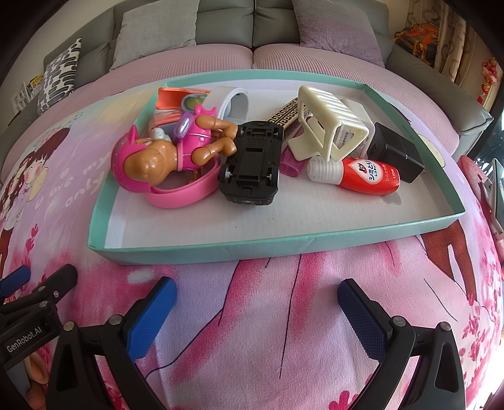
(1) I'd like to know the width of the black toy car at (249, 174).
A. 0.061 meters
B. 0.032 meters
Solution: B. 0.032 meters
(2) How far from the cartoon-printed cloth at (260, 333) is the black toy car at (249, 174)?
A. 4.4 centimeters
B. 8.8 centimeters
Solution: B. 8.8 centimeters
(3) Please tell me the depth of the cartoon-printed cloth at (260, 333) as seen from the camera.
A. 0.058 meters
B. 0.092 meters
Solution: B. 0.092 meters
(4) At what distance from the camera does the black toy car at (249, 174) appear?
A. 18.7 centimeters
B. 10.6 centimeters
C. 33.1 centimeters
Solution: B. 10.6 centimeters
